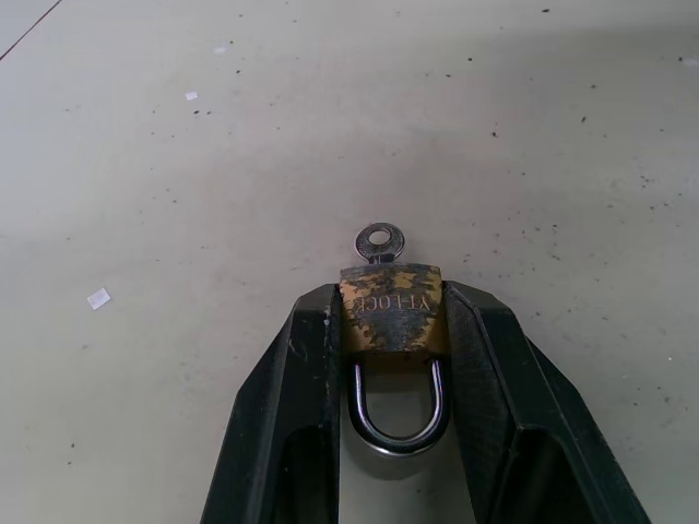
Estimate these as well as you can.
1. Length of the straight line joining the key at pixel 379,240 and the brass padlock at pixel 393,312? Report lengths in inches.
1.2 inches
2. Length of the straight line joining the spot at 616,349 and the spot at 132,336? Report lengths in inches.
4.5 inches
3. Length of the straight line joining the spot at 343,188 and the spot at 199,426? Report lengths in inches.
2.9 inches
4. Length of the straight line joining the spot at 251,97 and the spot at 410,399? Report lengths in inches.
4.8 inches
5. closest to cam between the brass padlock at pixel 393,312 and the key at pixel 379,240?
The brass padlock
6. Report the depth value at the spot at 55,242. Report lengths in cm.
12.7 centimeters
